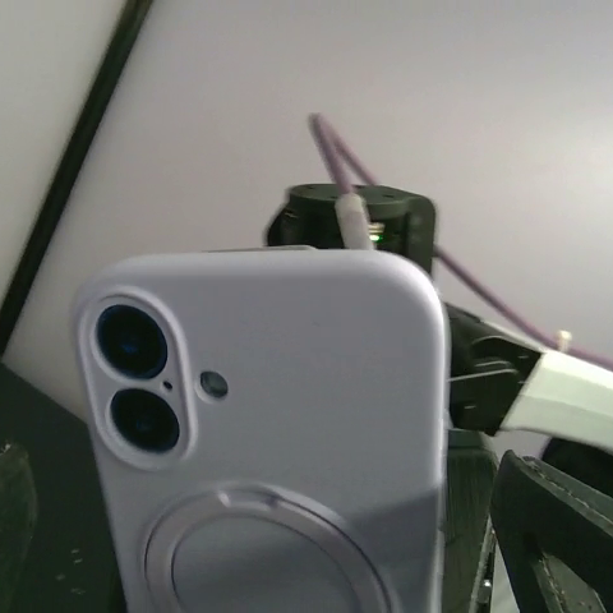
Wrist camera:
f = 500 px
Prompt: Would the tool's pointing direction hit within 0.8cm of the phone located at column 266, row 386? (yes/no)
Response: no

